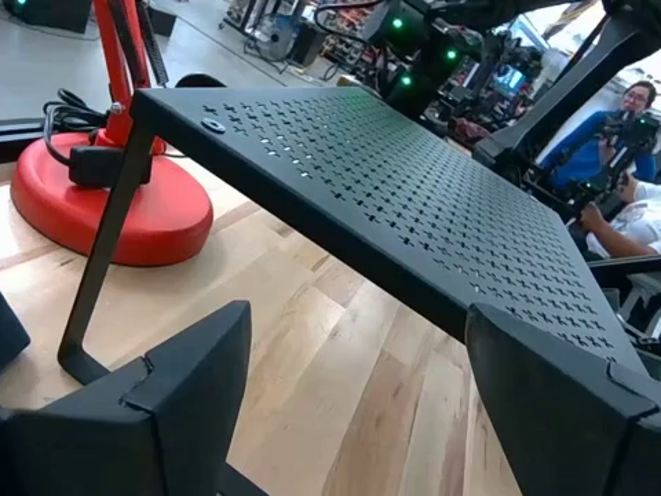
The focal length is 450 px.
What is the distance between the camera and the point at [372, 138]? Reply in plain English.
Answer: The z-distance from the camera to the point at [372, 138] is 26.5 centimeters.
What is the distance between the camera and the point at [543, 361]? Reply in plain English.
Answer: The z-distance from the camera to the point at [543, 361] is 7.6 centimeters.
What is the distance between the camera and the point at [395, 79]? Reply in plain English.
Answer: The z-distance from the camera to the point at [395, 79] is 60.6 centimeters.
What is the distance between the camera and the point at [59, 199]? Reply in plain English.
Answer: The z-distance from the camera to the point at [59, 199] is 32.7 centimeters.
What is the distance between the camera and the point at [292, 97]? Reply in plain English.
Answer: The z-distance from the camera to the point at [292, 97] is 25.1 centimeters.
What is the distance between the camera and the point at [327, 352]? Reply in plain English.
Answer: The z-distance from the camera to the point at [327, 352] is 38.3 centimeters.
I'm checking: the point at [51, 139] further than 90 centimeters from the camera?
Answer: No.
